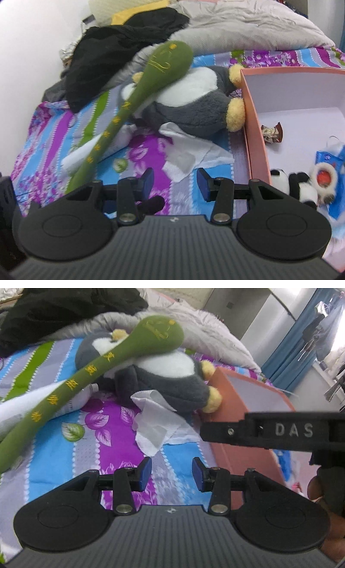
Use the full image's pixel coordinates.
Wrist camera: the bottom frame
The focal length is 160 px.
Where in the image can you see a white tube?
(13, 415)

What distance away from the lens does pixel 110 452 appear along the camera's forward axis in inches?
9.60

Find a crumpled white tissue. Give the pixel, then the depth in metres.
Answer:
(153, 421), 0.291 metres

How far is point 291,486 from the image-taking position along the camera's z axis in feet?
0.907

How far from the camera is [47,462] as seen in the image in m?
0.187

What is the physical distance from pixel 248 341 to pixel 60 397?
2084 millimetres

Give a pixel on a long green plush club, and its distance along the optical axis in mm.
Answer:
(90,374), 221 mm

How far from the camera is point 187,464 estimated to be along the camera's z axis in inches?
11.39

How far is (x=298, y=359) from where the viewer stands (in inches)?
60.53

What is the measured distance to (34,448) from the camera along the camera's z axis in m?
0.188

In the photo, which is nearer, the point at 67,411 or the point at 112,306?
the point at 67,411

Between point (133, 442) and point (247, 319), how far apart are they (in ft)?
6.593

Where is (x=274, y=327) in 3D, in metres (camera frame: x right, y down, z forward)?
(1.329, -1.264, 1.509)

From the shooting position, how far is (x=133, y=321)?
42.4cm

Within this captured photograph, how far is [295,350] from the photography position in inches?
62.27

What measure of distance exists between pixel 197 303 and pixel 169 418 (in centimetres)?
189.5

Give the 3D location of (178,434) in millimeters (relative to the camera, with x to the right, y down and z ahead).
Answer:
(14, 21, 325)

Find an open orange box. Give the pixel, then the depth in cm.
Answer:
(233, 408), 29.0 cm

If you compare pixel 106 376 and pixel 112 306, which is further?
pixel 112 306

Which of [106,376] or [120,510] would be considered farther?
[106,376]

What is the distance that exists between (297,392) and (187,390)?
7.739ft
